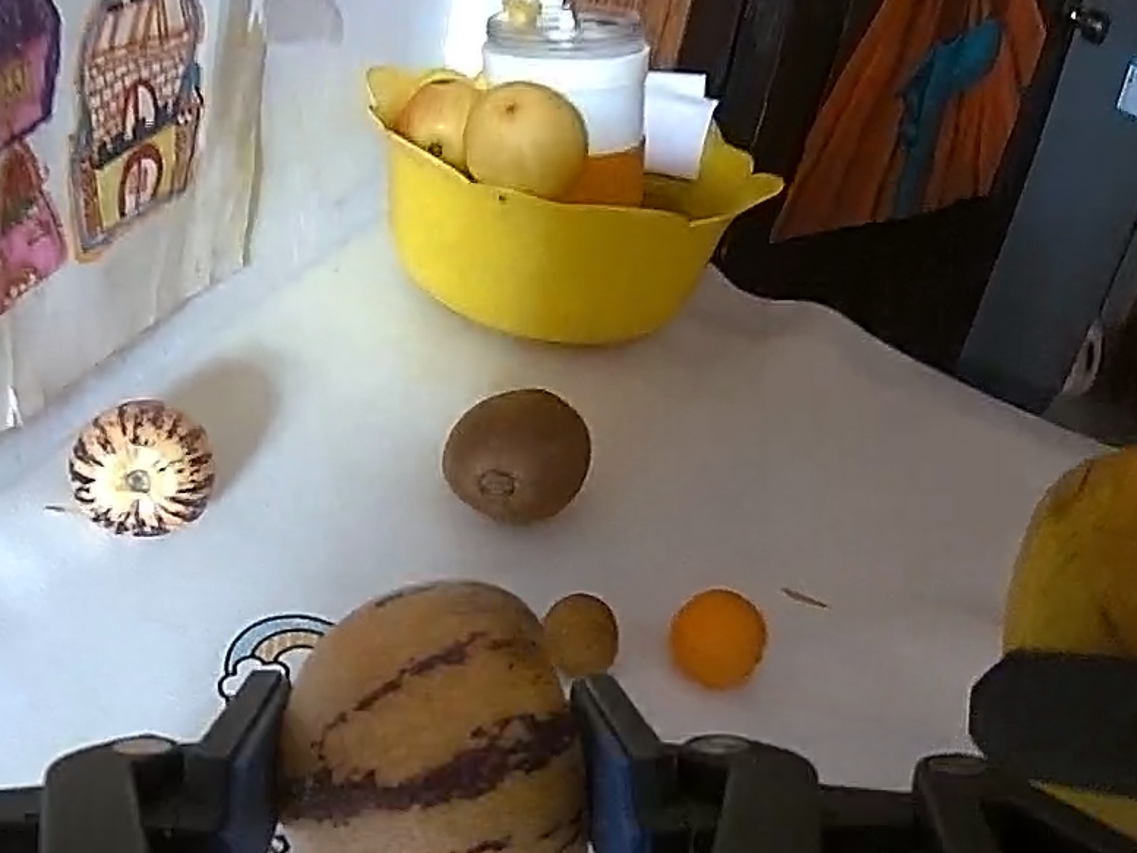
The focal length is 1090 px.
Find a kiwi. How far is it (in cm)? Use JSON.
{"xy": [521, 449], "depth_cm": 41.5}
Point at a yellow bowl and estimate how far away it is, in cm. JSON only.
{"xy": [505, 259], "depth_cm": 50.6}
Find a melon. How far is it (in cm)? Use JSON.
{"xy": [432, 754], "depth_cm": 12.2}
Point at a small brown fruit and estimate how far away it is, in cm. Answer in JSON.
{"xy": [586, 635], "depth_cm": 36.5}
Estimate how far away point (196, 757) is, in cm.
11.3
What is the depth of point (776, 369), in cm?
57.9
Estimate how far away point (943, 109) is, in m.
1.071
